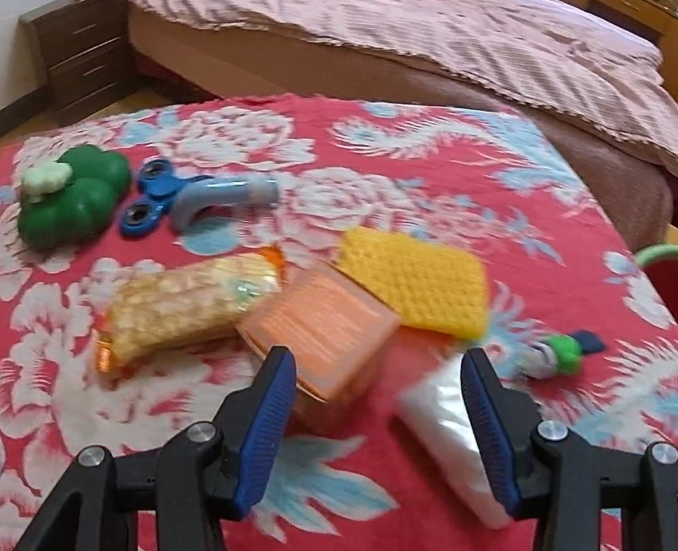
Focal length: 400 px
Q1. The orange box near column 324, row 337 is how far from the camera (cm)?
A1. It's roughly 14cm from the lens.

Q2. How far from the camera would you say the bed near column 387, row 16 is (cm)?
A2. I'd say 76cm.

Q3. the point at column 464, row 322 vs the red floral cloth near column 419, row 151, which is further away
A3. It would be the red floral cloth near column 419, row 151.

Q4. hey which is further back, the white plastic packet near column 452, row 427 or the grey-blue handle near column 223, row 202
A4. The grey-blue handle is the farther one.

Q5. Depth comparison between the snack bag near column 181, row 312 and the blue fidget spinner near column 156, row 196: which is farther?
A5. The blue fidget spinner is further away.

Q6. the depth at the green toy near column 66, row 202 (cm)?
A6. It's about 21cm away.

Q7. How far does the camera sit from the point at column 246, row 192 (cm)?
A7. 23cm from the camera.

